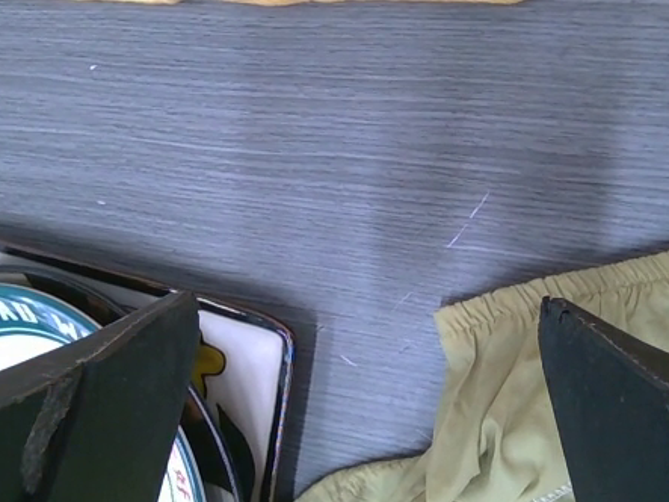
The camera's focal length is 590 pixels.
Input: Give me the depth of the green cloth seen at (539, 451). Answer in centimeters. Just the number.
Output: 19.1
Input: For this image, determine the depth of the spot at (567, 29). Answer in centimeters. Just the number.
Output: 21.1
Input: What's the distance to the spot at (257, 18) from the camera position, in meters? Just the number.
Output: 0.253
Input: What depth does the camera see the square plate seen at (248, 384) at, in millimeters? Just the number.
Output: 261
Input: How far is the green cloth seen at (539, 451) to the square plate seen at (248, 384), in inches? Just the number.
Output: 5.0
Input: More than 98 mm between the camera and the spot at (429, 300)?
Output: Yep.
